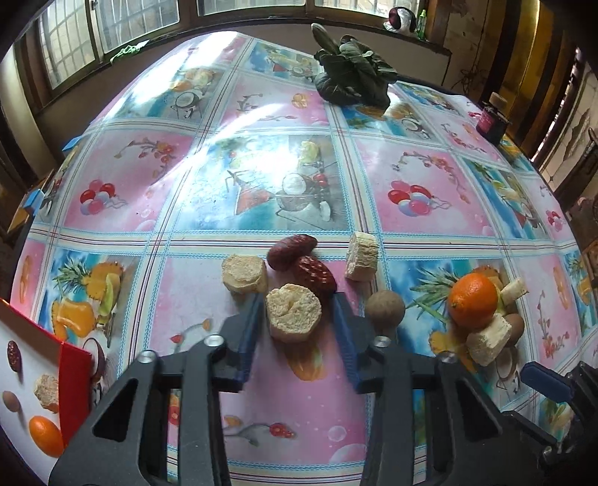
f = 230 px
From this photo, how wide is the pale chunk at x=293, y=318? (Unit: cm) 2.7 cm
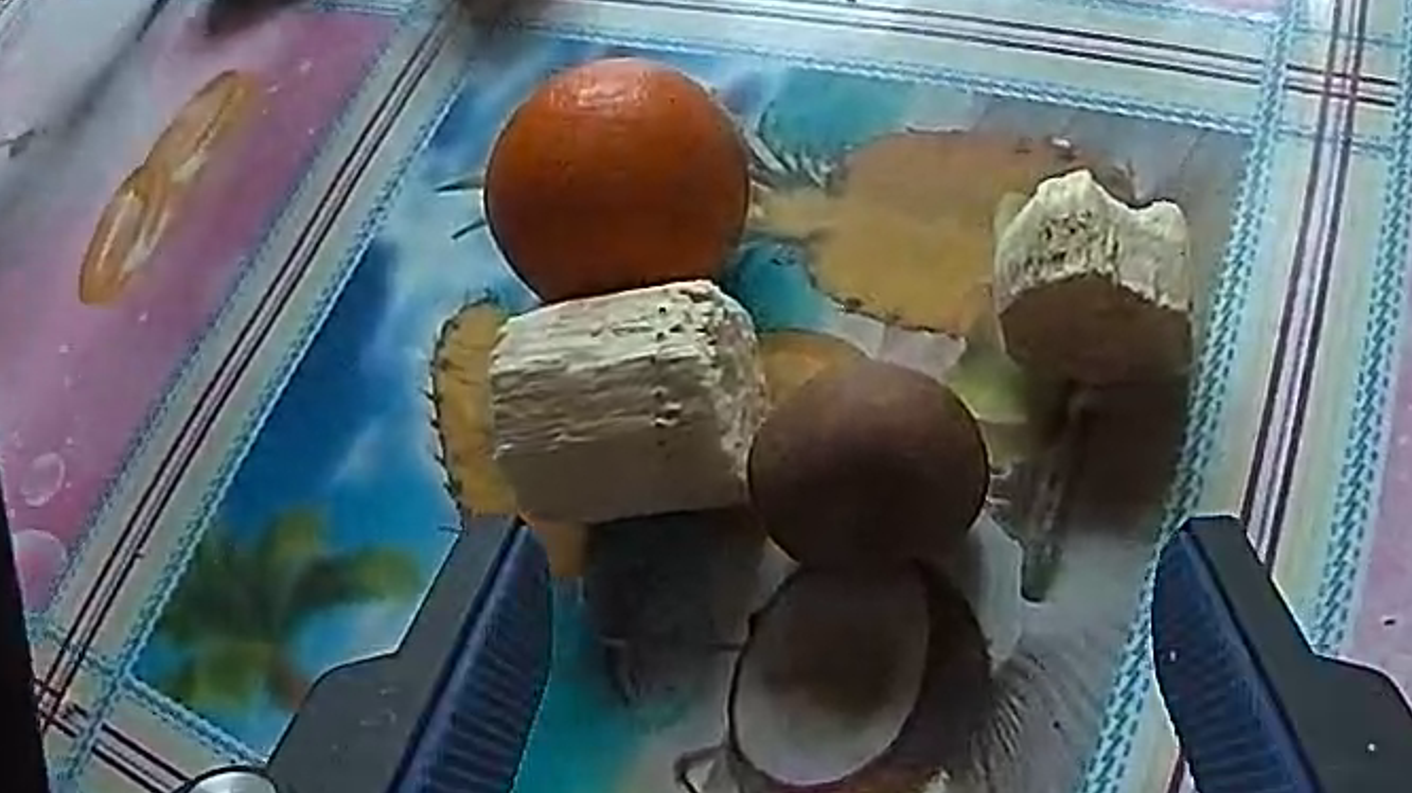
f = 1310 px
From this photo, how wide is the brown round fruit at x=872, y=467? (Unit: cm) 2.6 cm
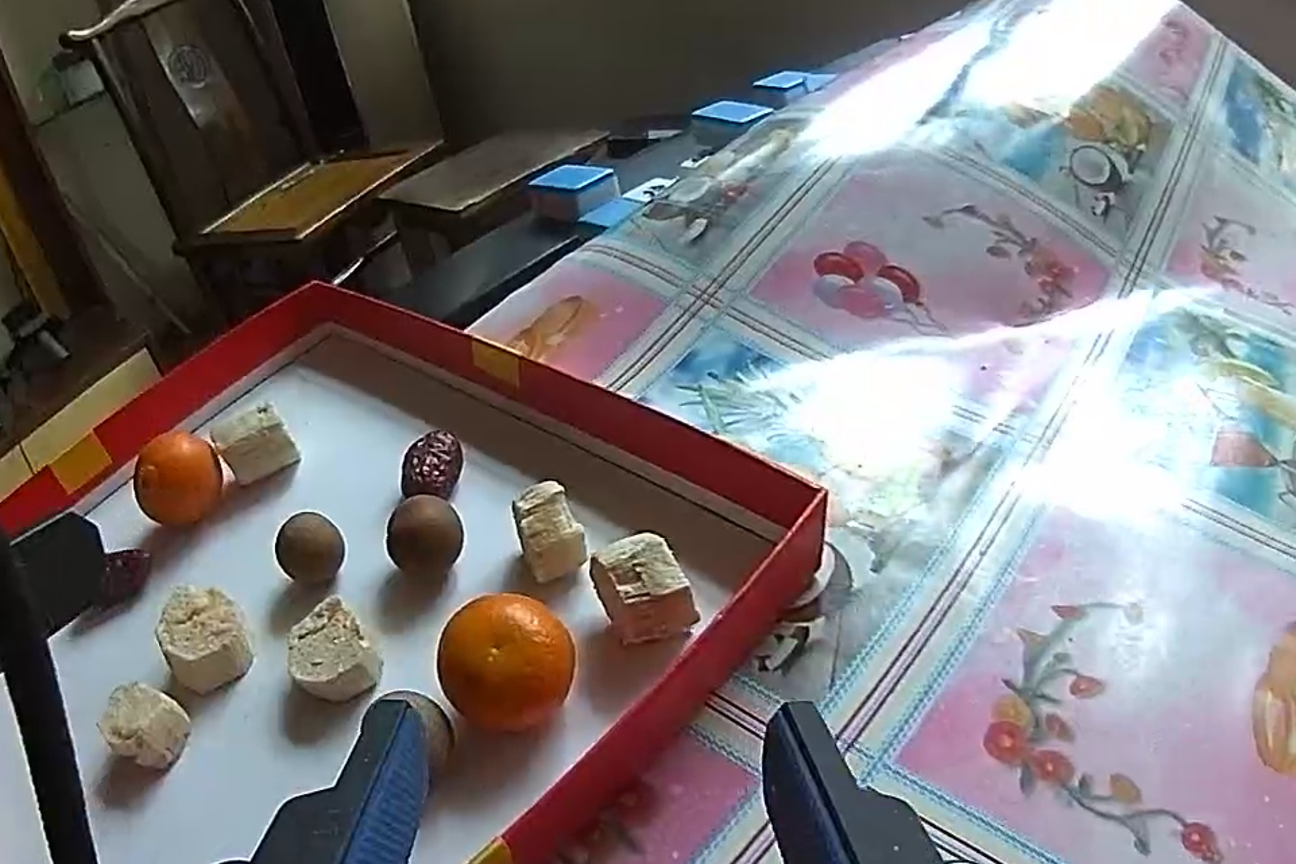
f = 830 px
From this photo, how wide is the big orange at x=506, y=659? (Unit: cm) 3.3 cm
